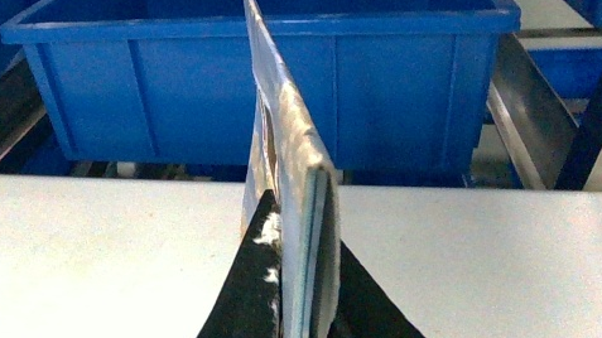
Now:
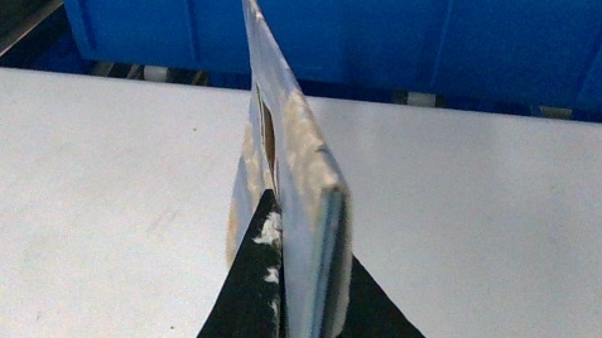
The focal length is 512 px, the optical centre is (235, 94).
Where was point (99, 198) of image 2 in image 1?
[81, 274]
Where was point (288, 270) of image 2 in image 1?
on the gripper
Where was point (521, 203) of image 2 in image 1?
[384, 253]
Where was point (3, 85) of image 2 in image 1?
[3, 189]
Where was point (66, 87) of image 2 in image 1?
[54, 188]
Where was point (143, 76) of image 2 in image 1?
[116, 171]
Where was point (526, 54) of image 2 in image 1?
[400, 137]
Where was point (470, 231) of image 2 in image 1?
hidden
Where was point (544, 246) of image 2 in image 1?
[397, 282]
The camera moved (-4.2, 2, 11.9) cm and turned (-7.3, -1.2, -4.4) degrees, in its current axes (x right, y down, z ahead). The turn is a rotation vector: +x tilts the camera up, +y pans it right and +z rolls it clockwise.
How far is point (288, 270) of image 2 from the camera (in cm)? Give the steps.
Match in image 1: it moves with the camera, so can't triangulate
Depth by eye ≈ 7.9 cm
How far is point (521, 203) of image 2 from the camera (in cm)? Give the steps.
Match in image 1: (384, 253)
Lens distortion: small
Corrected for the turn = (384, 253) rotated by (7.3, 1.2, 4.4) degrees = (381, 196)
Shift in x = 381 − 521 = -140 px
Pixels from centre = 381 − 235 = 146 px
Depth = (focal length × move right − pixels from centre × move ahead) / shift = (512 × (-4.2) − 146 × 11.9) / (-140) = (-2150.4 − 1737.4) / (-140) = -3887.8 / (-140) = 27.8 cm
